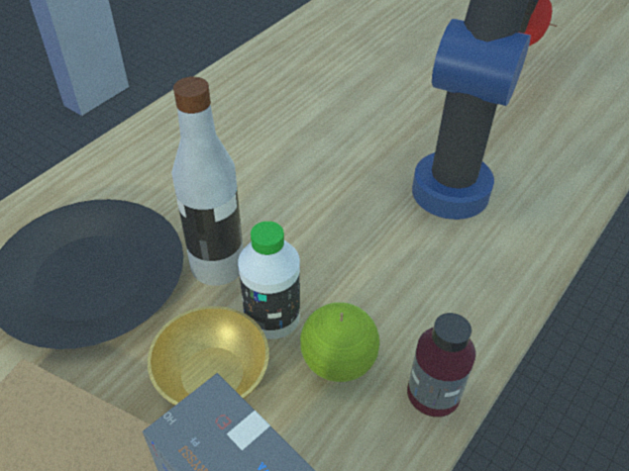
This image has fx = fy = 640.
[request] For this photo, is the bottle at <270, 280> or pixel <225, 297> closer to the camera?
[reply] the bottle at <270, 280>
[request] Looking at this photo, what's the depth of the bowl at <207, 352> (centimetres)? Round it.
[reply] approximately 62 cm
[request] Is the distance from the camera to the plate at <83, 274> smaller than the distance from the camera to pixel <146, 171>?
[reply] yes
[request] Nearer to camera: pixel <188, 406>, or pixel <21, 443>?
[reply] pixel <188, 406>
